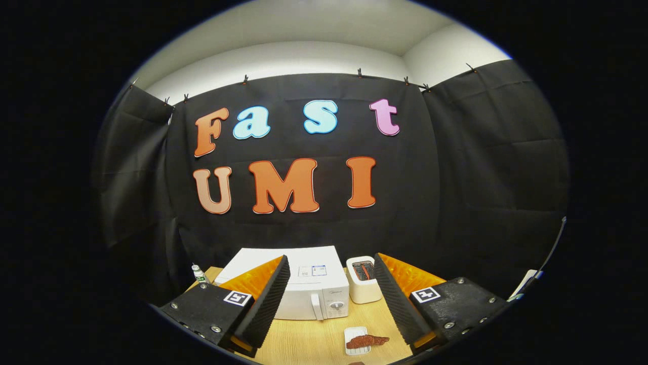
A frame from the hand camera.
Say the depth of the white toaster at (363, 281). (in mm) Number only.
463

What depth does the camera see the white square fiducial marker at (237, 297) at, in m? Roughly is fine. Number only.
0.06

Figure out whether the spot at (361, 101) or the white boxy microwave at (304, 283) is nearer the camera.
white boxy microwave at (304, 283)

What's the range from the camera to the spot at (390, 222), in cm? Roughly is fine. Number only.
86

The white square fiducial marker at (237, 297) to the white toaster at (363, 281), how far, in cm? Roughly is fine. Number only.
52

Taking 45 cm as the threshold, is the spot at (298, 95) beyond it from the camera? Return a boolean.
True

